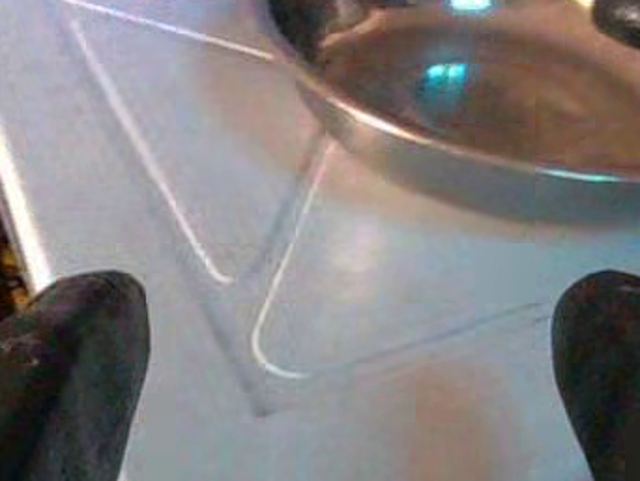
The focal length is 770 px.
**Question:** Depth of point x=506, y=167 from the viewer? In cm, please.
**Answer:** 15.7 cm

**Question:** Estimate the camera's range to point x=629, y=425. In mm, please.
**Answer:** 80 mm

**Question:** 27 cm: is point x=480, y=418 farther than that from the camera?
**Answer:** no

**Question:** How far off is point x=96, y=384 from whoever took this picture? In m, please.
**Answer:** 0.080 m

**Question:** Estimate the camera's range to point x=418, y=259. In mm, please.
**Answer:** 175 mm

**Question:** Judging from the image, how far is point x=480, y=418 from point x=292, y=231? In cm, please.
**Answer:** 6.3 cm

